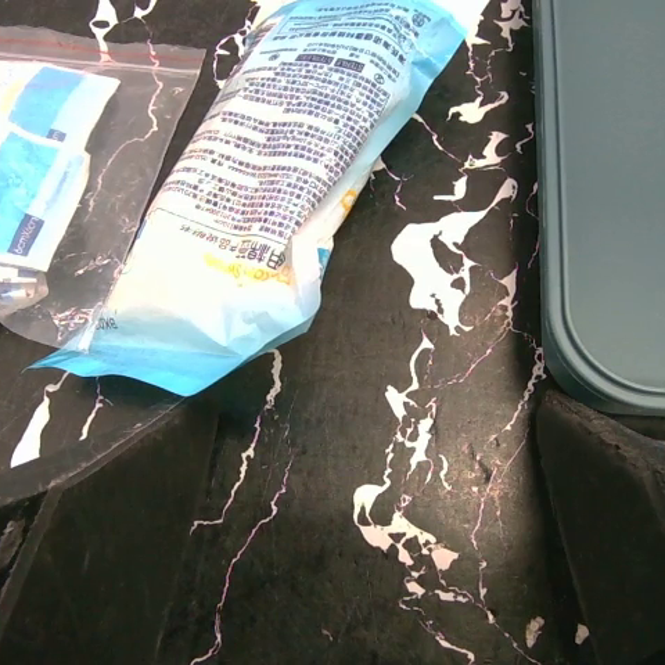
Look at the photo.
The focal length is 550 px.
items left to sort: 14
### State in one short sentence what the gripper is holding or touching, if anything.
The gripper doesn't appear to be holding anything between its jaws.

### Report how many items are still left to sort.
14 items

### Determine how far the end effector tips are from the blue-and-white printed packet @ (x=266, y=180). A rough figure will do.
~0.07 meters

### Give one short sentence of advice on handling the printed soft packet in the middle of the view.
Grip it gently around its filled middle so the soft wrapper doesn't tear or slip.

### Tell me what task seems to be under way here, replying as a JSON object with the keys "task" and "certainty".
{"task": "possibly picking up or sorting items on a dark marbled surface", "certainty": "low"}

